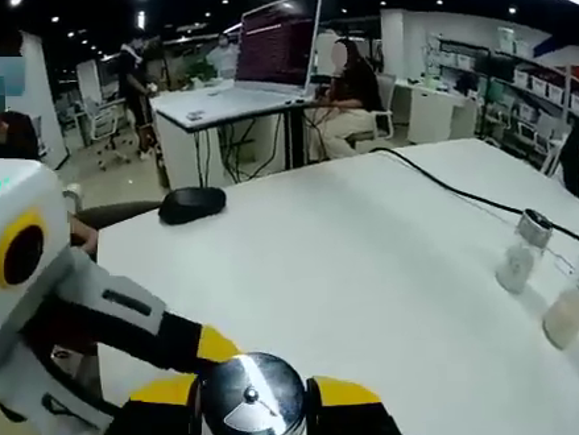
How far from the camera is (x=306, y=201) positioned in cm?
41.2

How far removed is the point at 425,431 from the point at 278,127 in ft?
6.515

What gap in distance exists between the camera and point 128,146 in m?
3.515

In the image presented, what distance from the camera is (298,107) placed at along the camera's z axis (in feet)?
1.694

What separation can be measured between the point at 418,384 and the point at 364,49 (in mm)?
6933

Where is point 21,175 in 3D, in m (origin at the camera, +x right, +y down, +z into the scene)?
(-0.084, -0.018, 0.058)

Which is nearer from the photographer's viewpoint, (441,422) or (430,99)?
(441,422)

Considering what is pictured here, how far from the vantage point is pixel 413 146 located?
673 millimetres

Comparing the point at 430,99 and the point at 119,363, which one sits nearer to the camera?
the point at 119,363

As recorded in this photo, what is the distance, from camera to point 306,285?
0.267 metres

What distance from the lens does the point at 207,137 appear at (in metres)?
1.832

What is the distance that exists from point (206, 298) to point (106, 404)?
17.4cm

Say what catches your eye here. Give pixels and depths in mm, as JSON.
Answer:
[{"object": "white table", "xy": [389, 281], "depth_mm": 270}, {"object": "dark mouse", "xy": [193, 203], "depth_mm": 371}, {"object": "seasoning bottle", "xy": [253, 404], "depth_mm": 95}, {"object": "laptop", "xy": [278, 54], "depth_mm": 560}]

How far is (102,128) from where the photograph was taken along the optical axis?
2.963m

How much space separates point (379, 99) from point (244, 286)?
7.217ft

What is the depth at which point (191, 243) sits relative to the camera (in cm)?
32.9

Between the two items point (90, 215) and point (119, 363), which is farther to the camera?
point (90, 215)

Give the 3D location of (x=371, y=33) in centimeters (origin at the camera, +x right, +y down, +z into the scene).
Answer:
(202.3, -431.4, 525.3)
